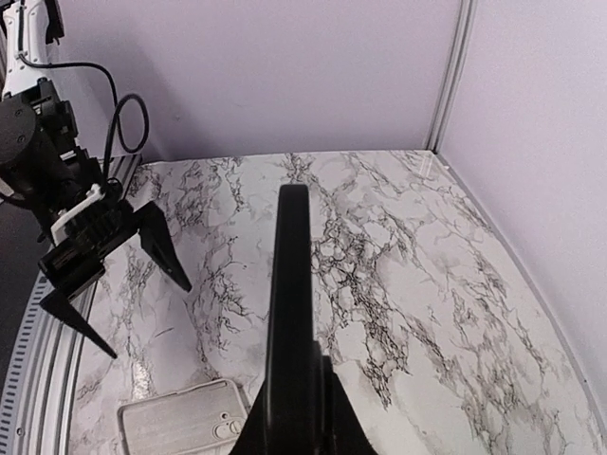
- If I'm looking through this camera, how far away is the surface at x=470, y=427?
- 30.5 cm
- Please tell me the depth of the surface at x=149, y=373 as seen from the camera.
- 34.8 cm
- 79 cm — is the surface at x=481, y=222 closer than that to the camera? Yes or no?
- Yes
